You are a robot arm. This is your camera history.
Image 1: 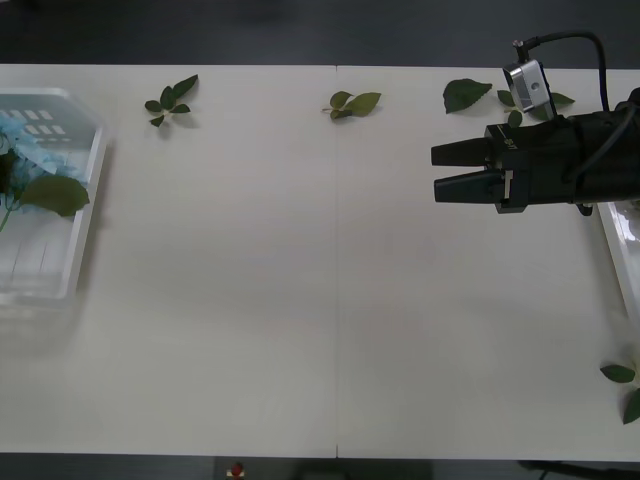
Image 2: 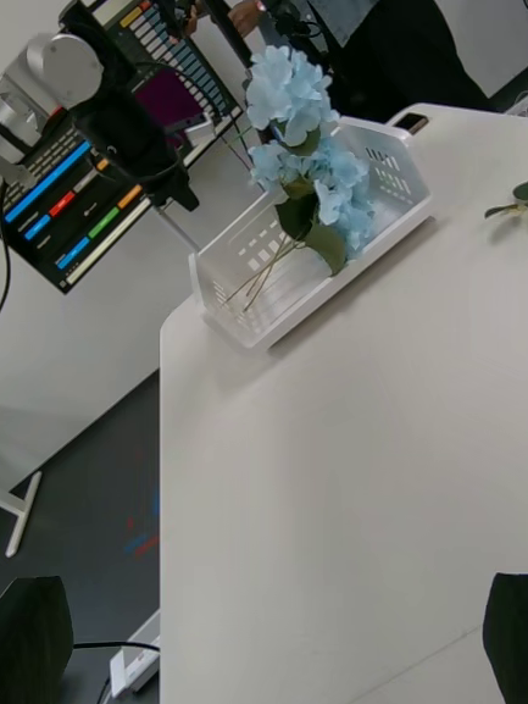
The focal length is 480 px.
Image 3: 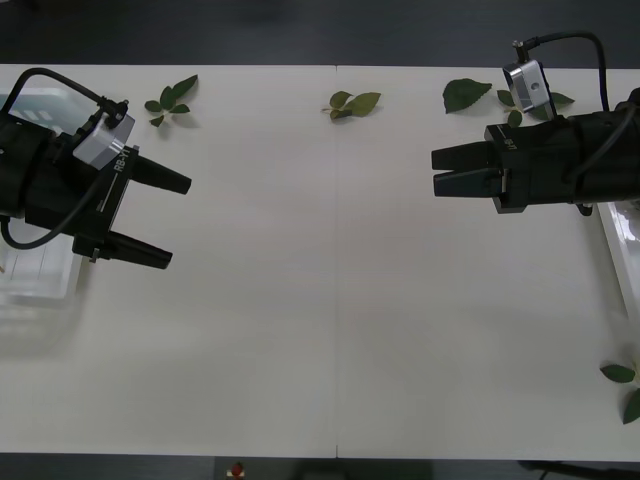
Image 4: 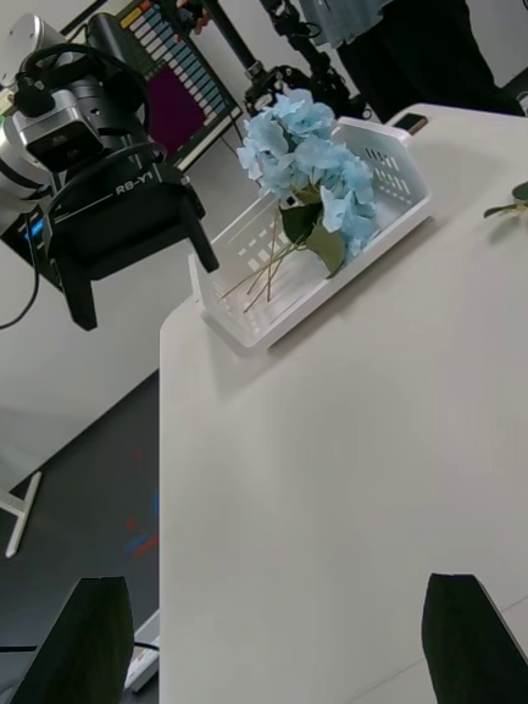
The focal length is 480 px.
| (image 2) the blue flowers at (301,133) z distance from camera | 0.6 metres. |
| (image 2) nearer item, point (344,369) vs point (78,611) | Point (344,369). |
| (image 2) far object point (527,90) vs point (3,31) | Point (527,90). |
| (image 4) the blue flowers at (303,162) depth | 0.6 metres. |
